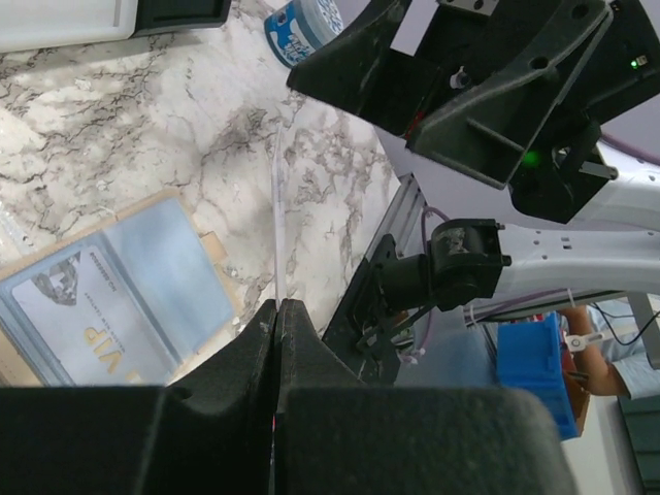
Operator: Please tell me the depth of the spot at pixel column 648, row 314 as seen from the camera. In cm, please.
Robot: 78.8
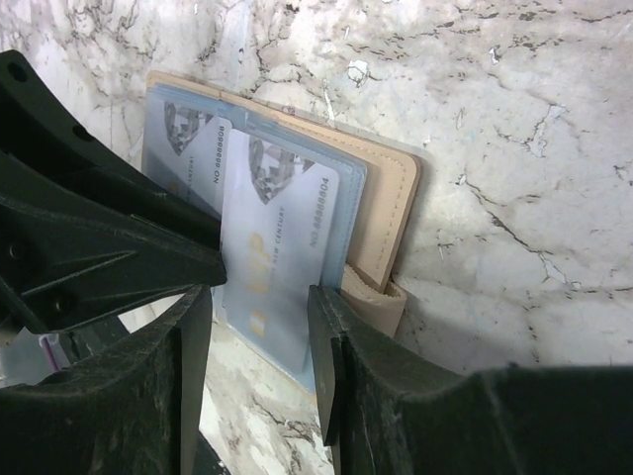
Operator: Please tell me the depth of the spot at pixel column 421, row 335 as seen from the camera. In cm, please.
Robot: 13.7
